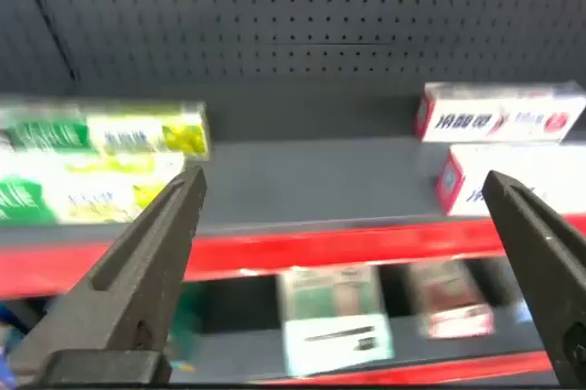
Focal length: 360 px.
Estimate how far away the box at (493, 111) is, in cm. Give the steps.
Physical size ≈ 20.1 cm
Endpoints: (417, 112), (582, 111)
Size in pixels = √((582 − 417)² + (112 − 111)²) = 165 px
Distance = focal length × physical size ÷ size in pixels = 360 × 20.1 ÷ 165 = 43.9 cm
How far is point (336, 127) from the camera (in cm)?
45.2
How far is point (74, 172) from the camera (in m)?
0.297
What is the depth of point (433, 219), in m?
0.353
